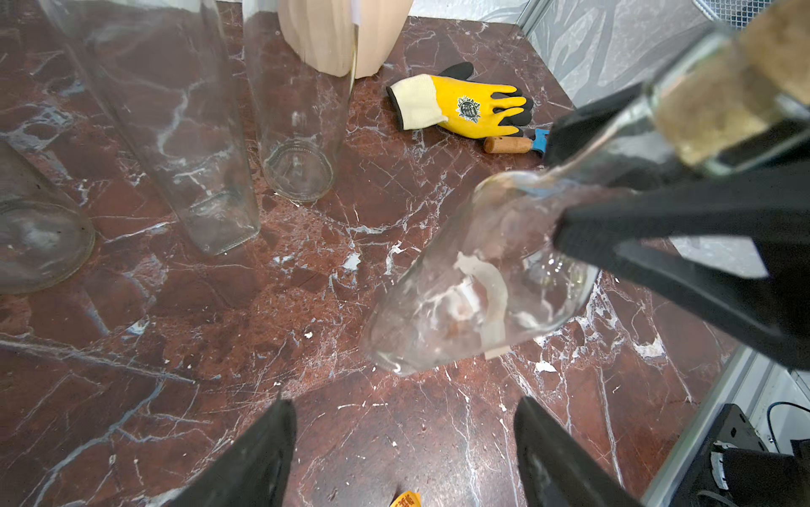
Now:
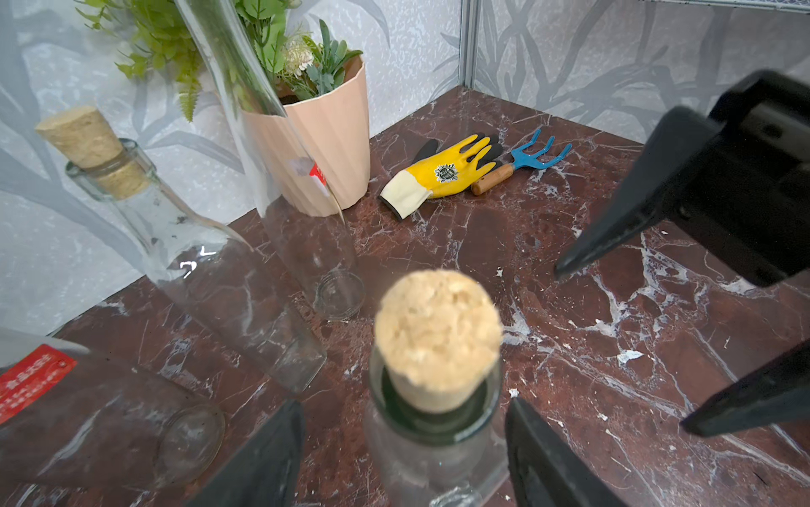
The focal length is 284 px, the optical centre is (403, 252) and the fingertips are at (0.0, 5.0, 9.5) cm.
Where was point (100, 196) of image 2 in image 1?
out of view
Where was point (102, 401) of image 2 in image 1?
out of view
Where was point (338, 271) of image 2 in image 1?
[309, 144]
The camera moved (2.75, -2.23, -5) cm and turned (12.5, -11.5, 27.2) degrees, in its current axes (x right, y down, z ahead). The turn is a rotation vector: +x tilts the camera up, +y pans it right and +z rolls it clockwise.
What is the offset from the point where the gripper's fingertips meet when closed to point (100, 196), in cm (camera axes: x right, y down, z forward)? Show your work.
Same point in image 1: out of view, so can't triangulate
Estimated depth ≈ 13.8 cm
Right of the camera ≈ -14.8 cm
Down from the camera ≈ -2.5 cm
Offset = (right, down, depth) - fingertips = (-14.8, -2.5, 13.8) - (0.0, 5.0, 9.5) = (-14.8, -7.5, 4.3) cm
If I closed now, would that point be between the fingertips? no
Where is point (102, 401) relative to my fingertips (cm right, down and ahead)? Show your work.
Same point in image 1: out of view, so can't triangulate
Estimated depth ≈ 18.9 cm
Right of the camera ≈ -20.1 cm
Down from the camera ≈ 9.3 cm
Offset = (right, down, depth) - fingertips = (-20.1, 9.3, 18.9) - (0.0, 5.0, 9.5) = (-20.1, 4.3, 9.4) cm
If I closed now, would that point be between the fingertips? no
